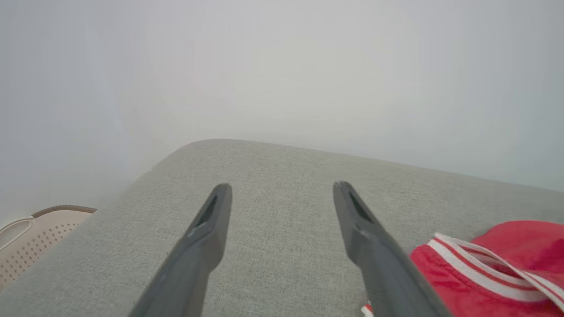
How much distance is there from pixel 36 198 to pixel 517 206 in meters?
0.92

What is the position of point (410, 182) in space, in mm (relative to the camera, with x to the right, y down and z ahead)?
(182, 35, 363)

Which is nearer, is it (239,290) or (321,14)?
(239,290)

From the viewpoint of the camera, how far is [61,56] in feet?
1.92

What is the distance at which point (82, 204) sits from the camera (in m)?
0.70

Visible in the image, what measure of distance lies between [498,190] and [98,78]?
89.1cm

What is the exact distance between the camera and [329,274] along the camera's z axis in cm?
23.9

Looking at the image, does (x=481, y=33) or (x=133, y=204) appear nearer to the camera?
(x=133, y=204)

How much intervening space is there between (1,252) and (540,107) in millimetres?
1138

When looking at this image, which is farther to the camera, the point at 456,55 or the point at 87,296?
the point at 456,55

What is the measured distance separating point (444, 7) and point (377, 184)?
0.35 metres

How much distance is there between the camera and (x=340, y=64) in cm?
52.1

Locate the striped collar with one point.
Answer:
(493, 273)

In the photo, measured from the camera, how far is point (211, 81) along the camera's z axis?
1.978ft

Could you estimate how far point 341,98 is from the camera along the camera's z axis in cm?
55.6

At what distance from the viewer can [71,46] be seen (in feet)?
1.96

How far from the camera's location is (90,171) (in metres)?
0.71

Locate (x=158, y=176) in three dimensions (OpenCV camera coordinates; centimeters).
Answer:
(-19.1, 2.8, 39.6)
